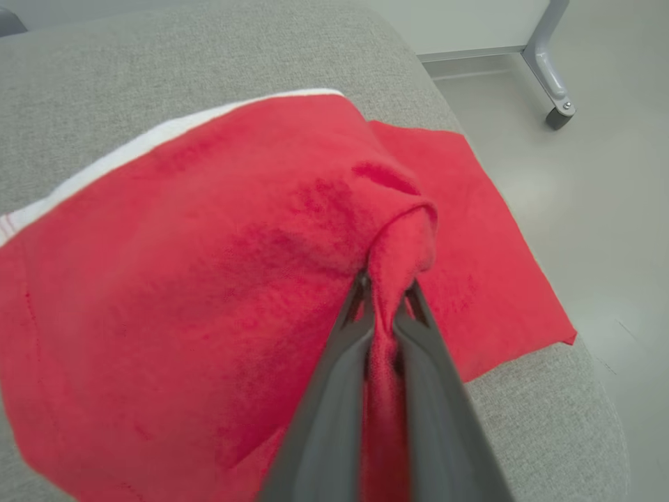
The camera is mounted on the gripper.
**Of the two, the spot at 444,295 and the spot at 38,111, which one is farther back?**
The spot at 38,111.

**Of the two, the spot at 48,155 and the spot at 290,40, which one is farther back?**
The spot at 290,40.

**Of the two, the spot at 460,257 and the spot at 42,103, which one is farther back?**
The spot at 42,103.

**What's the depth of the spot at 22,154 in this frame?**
About 8.3in.

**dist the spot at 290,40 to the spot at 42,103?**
About 6.8in.

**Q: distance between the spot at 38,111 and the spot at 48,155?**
About 1.4in.

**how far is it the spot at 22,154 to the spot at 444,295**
About 10.2in.

